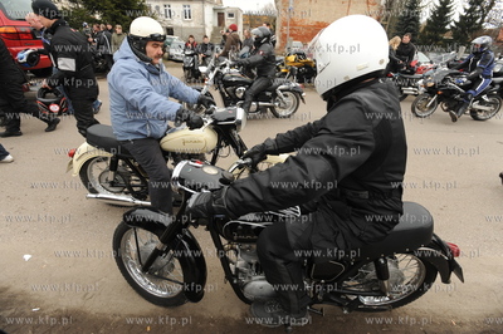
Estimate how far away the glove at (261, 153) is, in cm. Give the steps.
Endpoints: (243, 159), (272, 138)
Real size ≈ 22.2 cm
Size in the image = sqrt((272 - 243)^2 + (159 - 138)^2) = 36 px
Focal length ≈ 240 px
Depth = focal length * real size / size in the image = 240 * 22.2 / 36 = 148.0 cm
